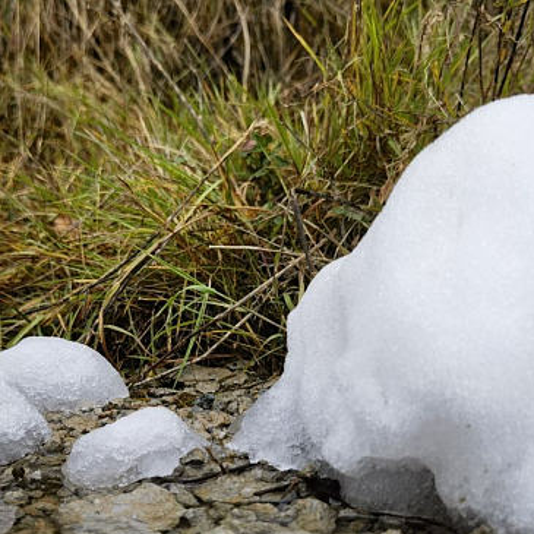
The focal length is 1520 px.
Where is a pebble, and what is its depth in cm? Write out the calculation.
Location: (125, 515)
Opposite edges: (57, 518), (183, 509)
Apparent size = sqrt((183 - 57)^2 + (518 - 509)^2) = 126 px
Real size: about 6.6 cm
Distance from the camera = focal length * real size / apparent size = 1520 * 6.6 / 126 = 79.6 cm
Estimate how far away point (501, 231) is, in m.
0.731
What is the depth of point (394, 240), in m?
0.751
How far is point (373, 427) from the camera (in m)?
0.730
